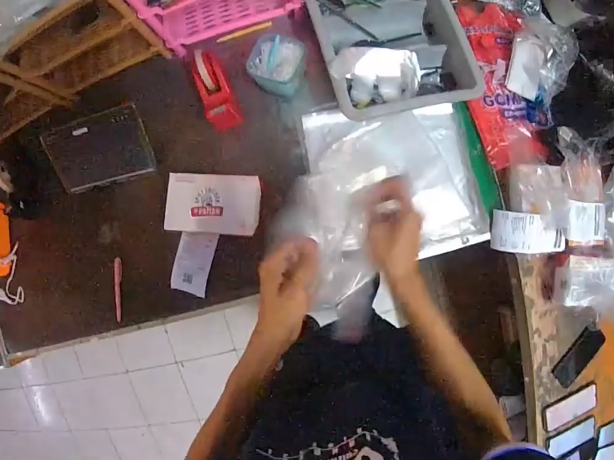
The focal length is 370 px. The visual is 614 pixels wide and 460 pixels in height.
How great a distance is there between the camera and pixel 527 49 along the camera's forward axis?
63.1cm

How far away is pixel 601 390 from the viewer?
663 millimetres

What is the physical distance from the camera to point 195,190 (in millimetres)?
657

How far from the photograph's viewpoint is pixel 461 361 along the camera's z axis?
39.0cm

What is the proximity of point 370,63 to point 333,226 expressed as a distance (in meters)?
0.389

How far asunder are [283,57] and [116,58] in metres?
0.416

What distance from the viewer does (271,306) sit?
0.389m

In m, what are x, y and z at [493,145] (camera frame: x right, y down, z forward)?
(0.378, -0.179, 0.676)

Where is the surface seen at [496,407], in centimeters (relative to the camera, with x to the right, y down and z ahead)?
(23.1, 21.5, 37.1)

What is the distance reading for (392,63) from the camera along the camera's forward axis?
2.139ft

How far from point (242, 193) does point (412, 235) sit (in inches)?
13.61

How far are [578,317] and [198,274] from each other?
0.845 metres

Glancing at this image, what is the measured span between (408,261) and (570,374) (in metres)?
0.655

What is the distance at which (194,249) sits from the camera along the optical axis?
70.4 cm

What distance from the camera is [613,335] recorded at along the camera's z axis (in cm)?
67.6

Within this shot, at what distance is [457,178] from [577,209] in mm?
258

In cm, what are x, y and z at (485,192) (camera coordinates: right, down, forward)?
(35.9, -7.9, 68.8)

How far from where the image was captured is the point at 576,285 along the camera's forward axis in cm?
62.0
